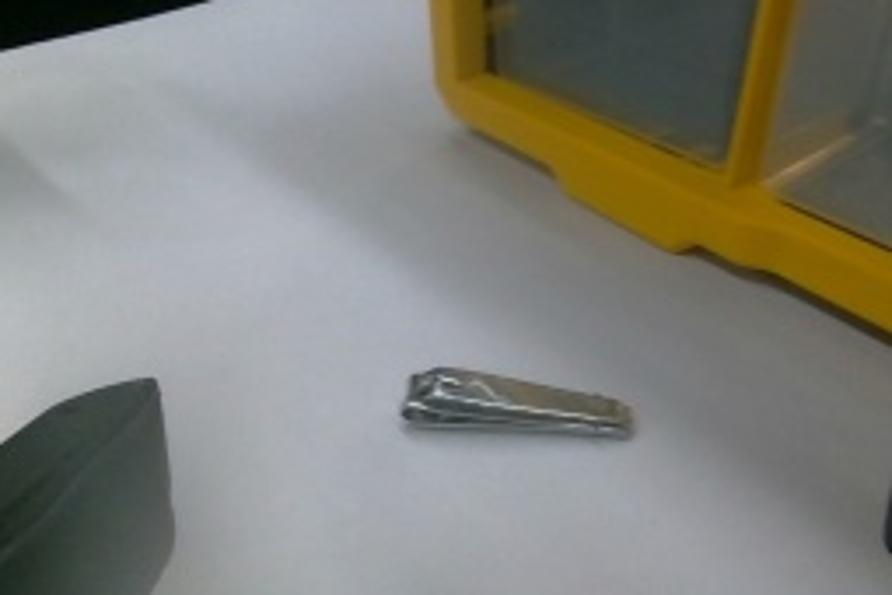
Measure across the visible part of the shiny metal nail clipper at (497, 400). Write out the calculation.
Real span ≈ 5.5 cm
Endpoints: (407, 396), (628, 407)
Span in the image = √((628 − 407)² + (407 − 396)²) = 221 px
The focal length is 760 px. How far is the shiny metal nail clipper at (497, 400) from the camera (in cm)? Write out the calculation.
Distance from the camera = focal length × real span / span in the image = 760 × 5.5 / 221 = 18.9 cm
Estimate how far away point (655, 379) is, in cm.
20.4
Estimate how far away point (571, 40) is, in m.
0.26
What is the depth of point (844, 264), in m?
0.20
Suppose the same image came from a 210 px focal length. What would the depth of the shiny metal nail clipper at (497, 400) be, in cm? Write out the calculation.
Distance from the camera = focal length × real span / span in the image = 210 × 5.5 / 221 = 5.2 cm
